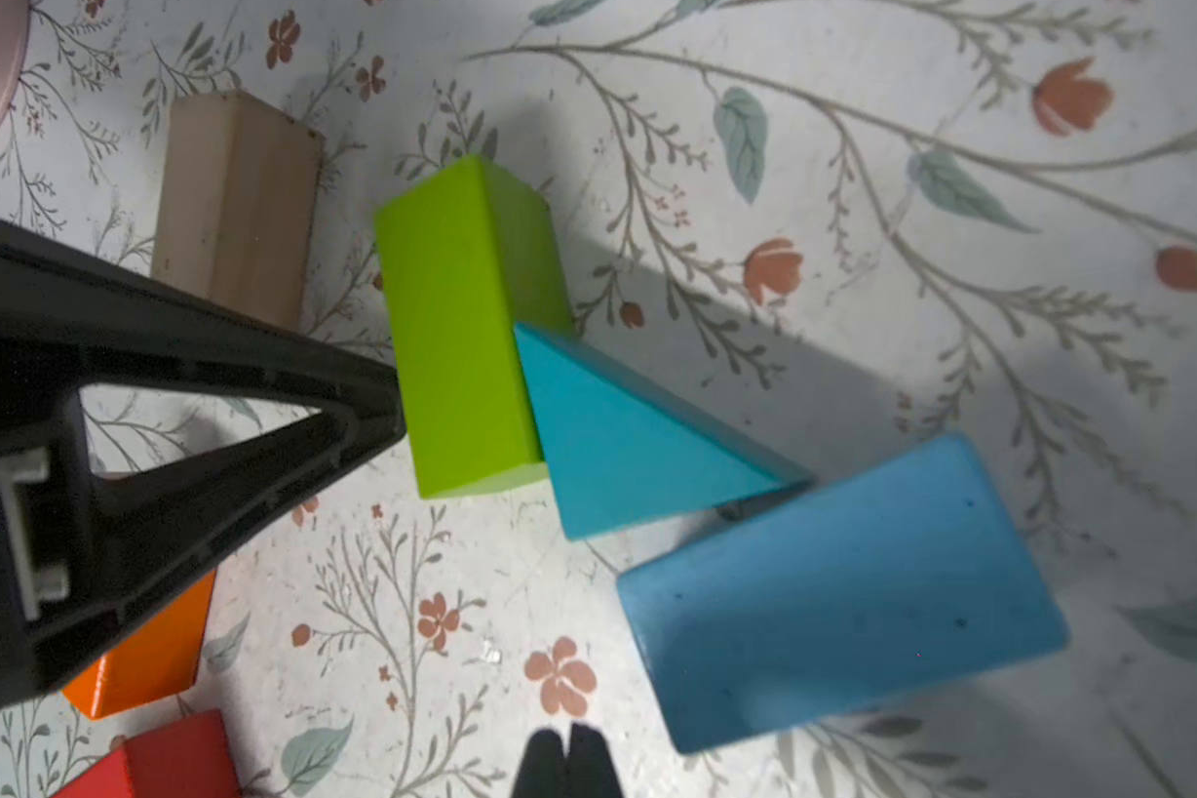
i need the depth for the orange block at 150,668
194 millimeters.

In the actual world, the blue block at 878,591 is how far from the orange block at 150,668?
Close to 202 millimeters.

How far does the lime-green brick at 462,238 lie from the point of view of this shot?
I'd estimate 131 millimeters.

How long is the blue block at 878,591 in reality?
56 millimeters end to end.

